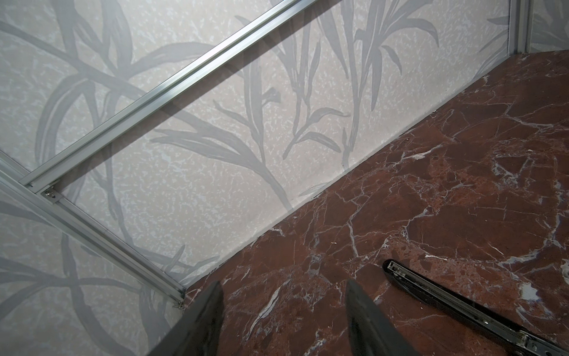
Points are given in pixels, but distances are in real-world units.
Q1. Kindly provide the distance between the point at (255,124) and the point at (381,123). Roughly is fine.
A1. Around 0.37m.

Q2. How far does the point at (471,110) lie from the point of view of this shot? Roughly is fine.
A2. About 0.49m.

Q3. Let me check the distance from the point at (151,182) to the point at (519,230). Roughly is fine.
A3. Estimated: 0.67m.

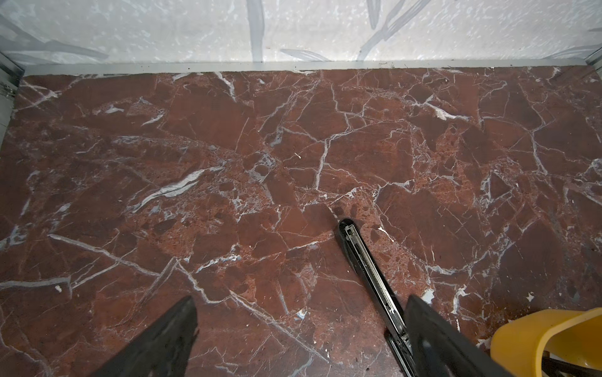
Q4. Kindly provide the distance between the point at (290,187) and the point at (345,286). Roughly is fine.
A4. Around 0.14m.

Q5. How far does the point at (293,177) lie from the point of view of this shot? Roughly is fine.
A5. About 0.32m.

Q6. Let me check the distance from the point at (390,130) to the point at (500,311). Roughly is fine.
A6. Estimated: 0.29m.

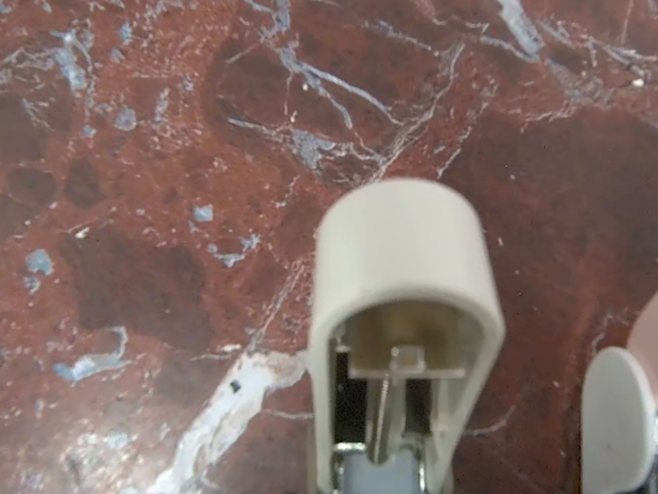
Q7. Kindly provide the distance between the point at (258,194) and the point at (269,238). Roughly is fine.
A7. Around 0.01m.

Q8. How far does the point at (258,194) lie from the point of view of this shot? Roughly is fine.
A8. About 0.13m.

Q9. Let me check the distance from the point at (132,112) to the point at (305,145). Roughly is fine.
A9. Estimated: 0.04m.

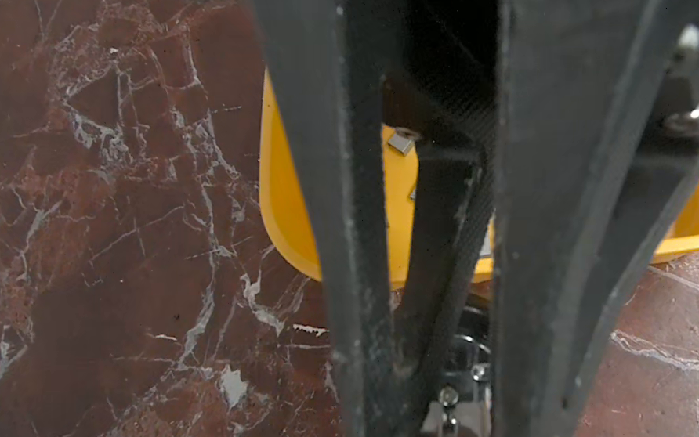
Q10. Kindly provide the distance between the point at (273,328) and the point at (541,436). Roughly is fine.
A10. Around 0.26m.

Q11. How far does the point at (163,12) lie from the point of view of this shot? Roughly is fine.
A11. About 0.43m.

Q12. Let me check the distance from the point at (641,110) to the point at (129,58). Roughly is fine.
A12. Estimated: 0.42m.

